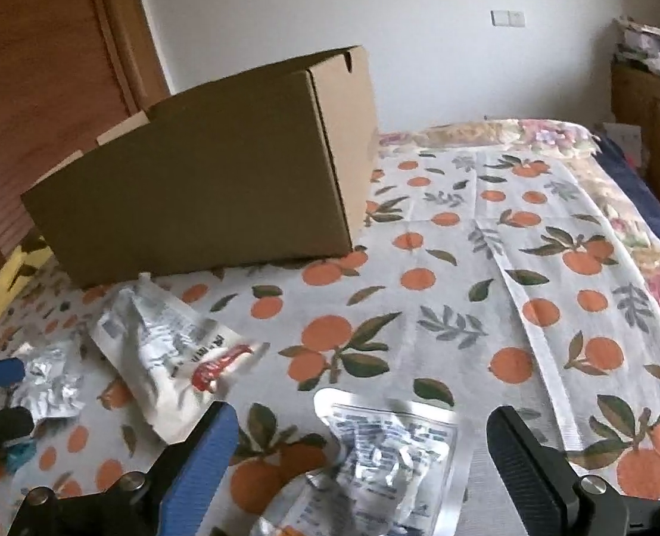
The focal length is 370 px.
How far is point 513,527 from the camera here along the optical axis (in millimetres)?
92

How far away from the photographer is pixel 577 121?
5.250 ft

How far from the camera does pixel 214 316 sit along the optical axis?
0.230 metres

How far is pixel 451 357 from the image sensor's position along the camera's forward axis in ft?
0.530

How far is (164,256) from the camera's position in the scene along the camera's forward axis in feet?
0.905

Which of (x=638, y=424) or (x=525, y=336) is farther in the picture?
(x=525, y=336)

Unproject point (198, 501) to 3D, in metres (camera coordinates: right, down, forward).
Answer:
(-0.035, 0.057, 0.074)

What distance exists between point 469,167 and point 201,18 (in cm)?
215.0

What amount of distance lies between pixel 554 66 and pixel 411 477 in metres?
2.120

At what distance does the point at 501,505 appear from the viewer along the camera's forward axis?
0.101 m

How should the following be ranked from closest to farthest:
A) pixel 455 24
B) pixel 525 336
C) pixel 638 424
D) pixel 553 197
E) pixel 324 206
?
pixel 638 424
pixel 525 336
pixel 324 206
pixel 553 197
pixel 455 24

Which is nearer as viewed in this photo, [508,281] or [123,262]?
[508,281]

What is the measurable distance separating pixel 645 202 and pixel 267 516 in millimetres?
972

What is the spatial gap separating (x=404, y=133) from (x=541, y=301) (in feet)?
3.806

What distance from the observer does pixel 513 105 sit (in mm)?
1679

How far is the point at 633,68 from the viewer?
111.8 centimetres

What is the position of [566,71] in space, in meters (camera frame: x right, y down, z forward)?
(1.212, -1.104, 1.457)

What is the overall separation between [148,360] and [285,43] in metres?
2.031

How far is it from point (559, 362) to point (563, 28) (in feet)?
6.784

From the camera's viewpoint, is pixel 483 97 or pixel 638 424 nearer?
pixel 638 424

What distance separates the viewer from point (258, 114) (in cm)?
19.1

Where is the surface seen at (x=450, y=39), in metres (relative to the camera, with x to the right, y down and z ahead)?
(0.580, -1.202, 1.553)

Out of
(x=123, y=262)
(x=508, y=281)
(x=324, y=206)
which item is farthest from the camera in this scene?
(x=123, y=262)
